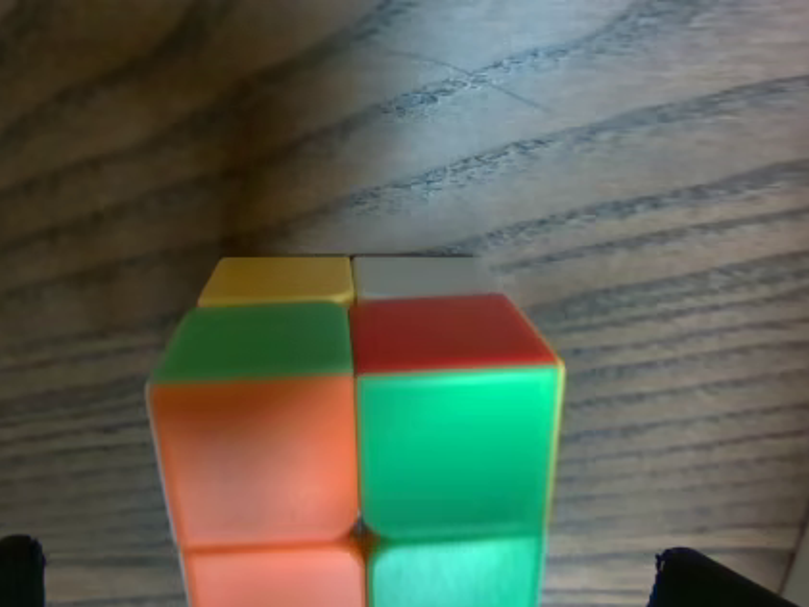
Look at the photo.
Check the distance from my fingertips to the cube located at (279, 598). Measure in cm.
1.4 cm

